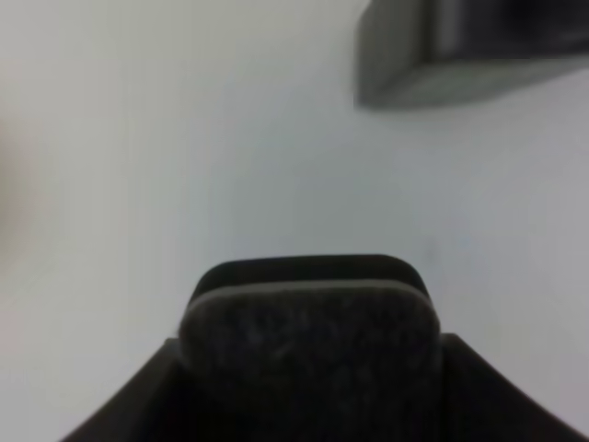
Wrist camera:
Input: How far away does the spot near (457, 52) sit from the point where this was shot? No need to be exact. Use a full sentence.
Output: From the look of it, the spot near (457, 52) is 138 millimeters from the camera.
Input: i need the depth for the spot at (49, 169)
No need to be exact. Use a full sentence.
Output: Along the camera's viewing axis, the spot at (49, 169) is 238 millimeters out.
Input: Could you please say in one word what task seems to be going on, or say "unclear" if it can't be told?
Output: Unclear
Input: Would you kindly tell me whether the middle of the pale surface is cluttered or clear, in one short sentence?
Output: The middle of the pale surface is clear.
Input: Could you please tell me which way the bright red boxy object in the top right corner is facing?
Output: The boxy object in the top right corner is grey and black, not bright red.
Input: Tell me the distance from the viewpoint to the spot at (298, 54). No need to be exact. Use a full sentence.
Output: Along the camera's viewing axis, the spot at (298, 54) is 239 millimeters out.
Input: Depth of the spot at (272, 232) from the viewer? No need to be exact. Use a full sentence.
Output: Relative to the camera, the spot at (272, 232) sits at a depth of 251 millimeters.
